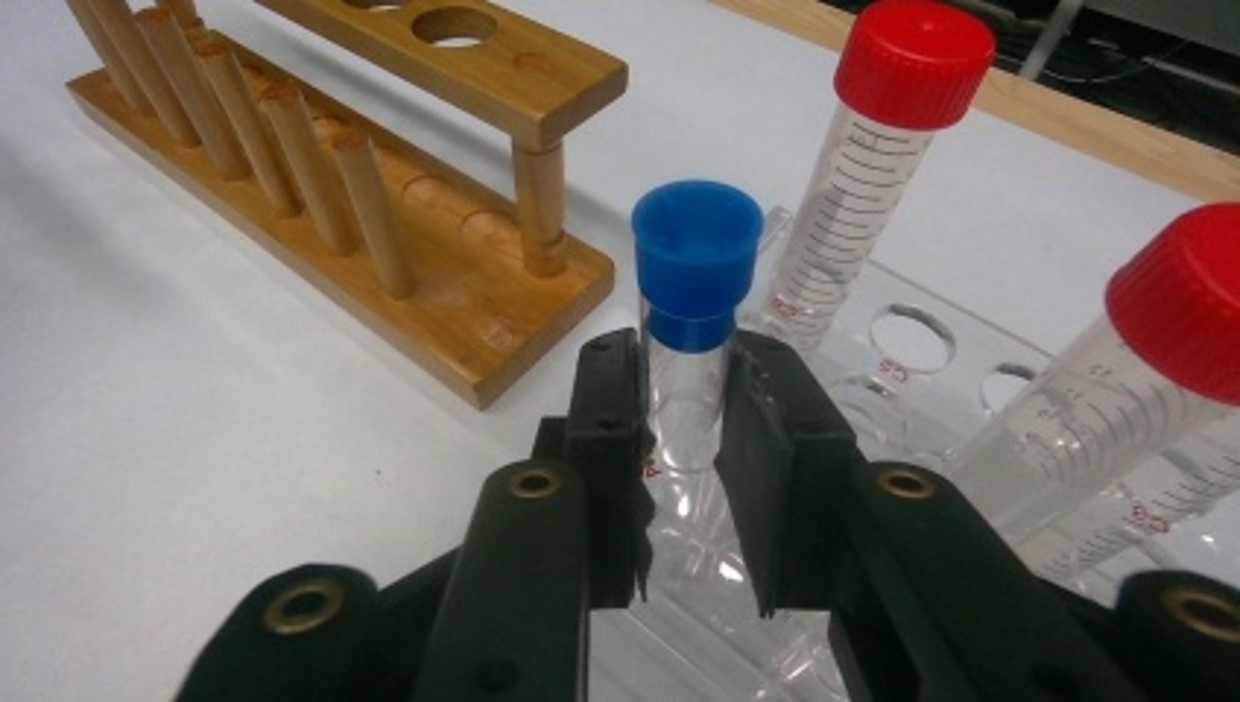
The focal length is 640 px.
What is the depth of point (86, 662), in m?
0.148
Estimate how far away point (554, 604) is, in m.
0.053
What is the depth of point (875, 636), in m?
0.067
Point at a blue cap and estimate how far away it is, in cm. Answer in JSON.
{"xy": [694, 214], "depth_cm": 6.8}
